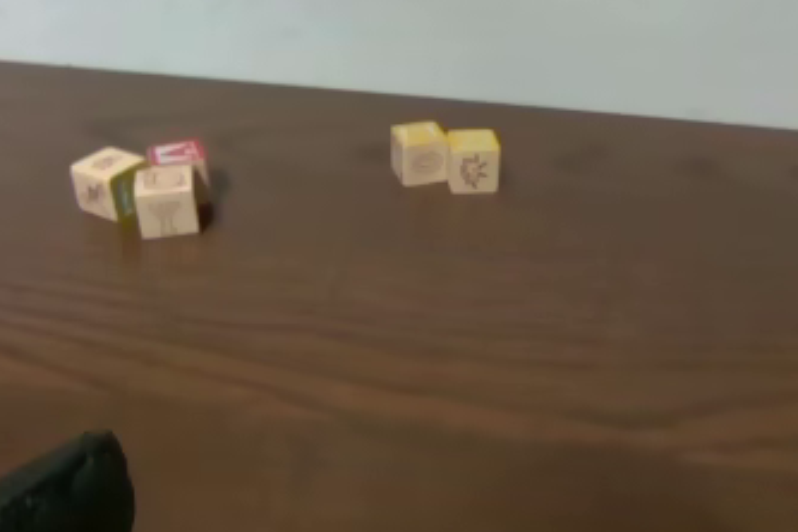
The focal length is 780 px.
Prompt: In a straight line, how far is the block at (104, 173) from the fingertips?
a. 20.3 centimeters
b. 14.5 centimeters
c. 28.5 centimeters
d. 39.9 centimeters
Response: d

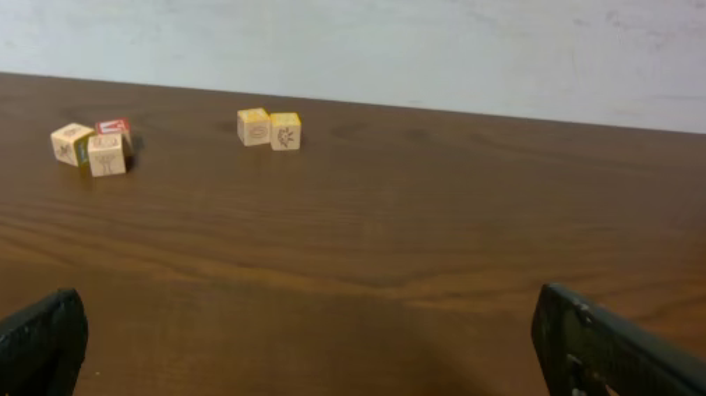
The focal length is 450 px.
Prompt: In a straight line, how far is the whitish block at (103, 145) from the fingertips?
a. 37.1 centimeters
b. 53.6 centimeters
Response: a

